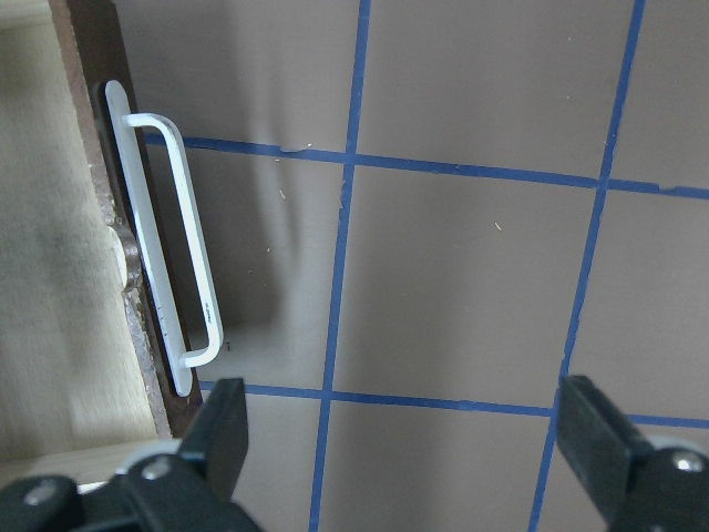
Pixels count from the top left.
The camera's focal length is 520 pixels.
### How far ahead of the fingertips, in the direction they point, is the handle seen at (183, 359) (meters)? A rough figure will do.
0.18

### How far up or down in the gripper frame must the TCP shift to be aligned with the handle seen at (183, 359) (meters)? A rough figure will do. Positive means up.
-0.06

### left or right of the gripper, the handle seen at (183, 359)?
left

